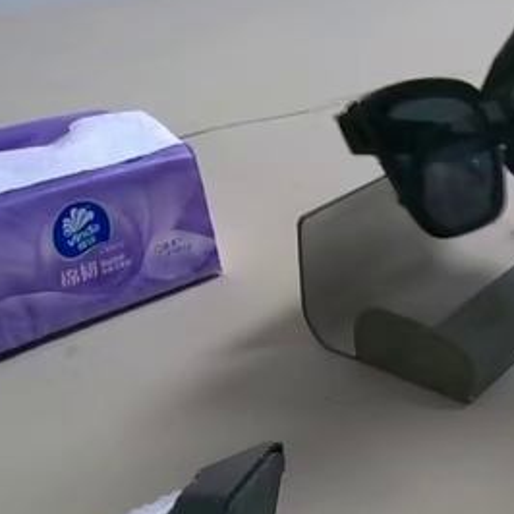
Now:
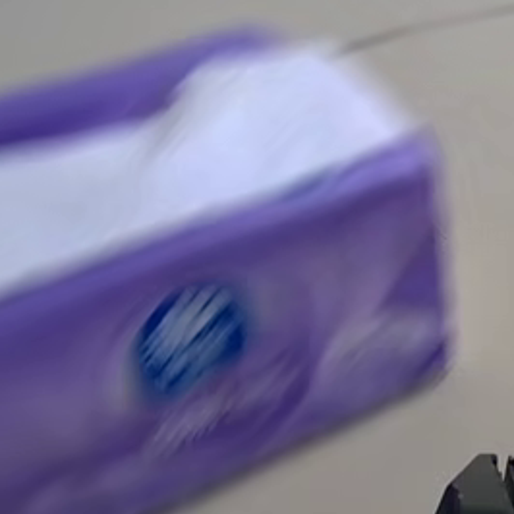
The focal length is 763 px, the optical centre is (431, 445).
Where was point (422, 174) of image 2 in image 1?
[189, 157]
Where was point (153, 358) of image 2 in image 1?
[62, 236]
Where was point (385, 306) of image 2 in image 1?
[177, 227]
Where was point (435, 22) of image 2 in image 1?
[231, 120]
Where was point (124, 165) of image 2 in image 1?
[46, 153]
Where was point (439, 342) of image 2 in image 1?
[211, 252]
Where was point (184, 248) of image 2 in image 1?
[76, 183]
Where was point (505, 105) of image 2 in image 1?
[269, 161]
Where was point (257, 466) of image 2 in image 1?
[116, 315]
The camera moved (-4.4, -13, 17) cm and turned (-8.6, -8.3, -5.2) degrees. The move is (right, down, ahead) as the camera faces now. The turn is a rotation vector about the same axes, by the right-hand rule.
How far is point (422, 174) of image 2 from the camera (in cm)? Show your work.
In image 1: (189, 157)
Lens distortion: small
Without the rotation = (189, 157) rotated by (8.6, 8.3, 5.2) degrees = (326, 13)
Parallax in y = 13 - 174 = -161 px
Pixels from centre = 13 - 445 = -432 px
Depth = (focal length * move down - pixels from centre * move ahead) / parallax = (763 * (-13) - (-432) * 17) / (-161) = (-9919 - (-7344)) / (-161) = -2575 / (-161) = 16.0 cm
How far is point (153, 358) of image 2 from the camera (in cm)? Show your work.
In image 1: (62, 236)
Lens distortion: small
Without the rotation = (62, 236) rotated by (8.6, 8.3, 5.2) degrees = (199, 94)
Parallax in y = 94 - 358 = -264 px
Pixels from centre = 94 - 445 = -351 px
Depth = (focal length * move down - pixels from centre * move ahead) / parallax = (763 * (-13) - (-351) * 17) / (-264) = (-9919 - (-5967)) / (-264) = -3952 / (-264) = 15.0 cm
